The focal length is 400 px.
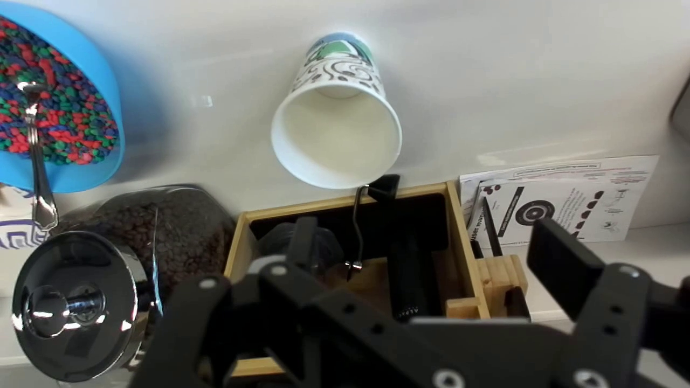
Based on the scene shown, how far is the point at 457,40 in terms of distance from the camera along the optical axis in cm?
33.1

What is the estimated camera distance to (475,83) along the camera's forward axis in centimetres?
35.8

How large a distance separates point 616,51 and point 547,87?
57mm

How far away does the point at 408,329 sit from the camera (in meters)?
0.09

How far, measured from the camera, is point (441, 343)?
0.09 m

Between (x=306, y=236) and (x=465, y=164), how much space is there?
0.32 meters

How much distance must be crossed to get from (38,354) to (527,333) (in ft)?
1.35

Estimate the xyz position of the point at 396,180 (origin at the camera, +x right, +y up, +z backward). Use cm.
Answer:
(5.1, 1.6, -41.8)

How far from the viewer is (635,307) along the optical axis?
3.60 inches

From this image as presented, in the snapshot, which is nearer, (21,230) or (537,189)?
(537,189)

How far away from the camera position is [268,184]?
1.469 feet

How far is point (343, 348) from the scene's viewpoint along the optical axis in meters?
0.08

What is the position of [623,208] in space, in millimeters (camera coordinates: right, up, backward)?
(321, -15, -461)

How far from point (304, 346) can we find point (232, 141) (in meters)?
0.34

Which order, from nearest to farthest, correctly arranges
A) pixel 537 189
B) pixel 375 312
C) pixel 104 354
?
pixel 375 312
pixel 104 354
pixel 537 189

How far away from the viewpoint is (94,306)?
34.7 cm

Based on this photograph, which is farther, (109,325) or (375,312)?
(109,325)

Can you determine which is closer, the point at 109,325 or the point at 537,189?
the point at 109,325

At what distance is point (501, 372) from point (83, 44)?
368 mm

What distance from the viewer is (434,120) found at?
1.267 feet

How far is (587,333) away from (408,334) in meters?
0.04

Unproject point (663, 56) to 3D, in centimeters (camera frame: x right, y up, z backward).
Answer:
(27.1, 11.9, -34.0)

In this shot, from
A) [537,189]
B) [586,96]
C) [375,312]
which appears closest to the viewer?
[375,312]
